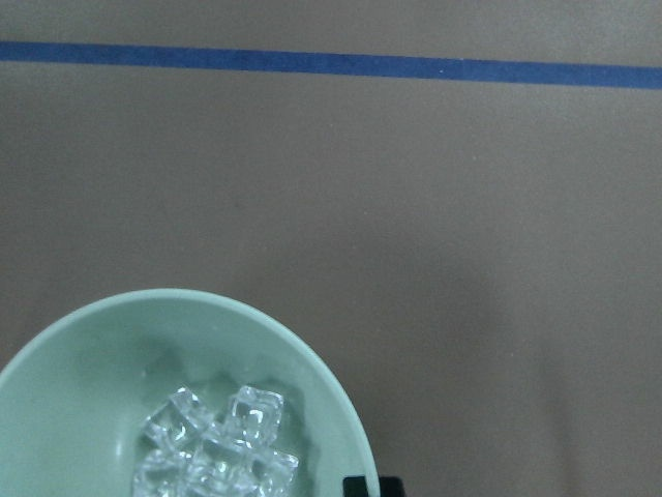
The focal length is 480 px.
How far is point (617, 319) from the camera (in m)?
0.192
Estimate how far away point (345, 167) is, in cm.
20.9
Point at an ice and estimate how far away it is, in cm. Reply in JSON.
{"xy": [253, 414], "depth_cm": 18.9}
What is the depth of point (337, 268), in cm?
20.4
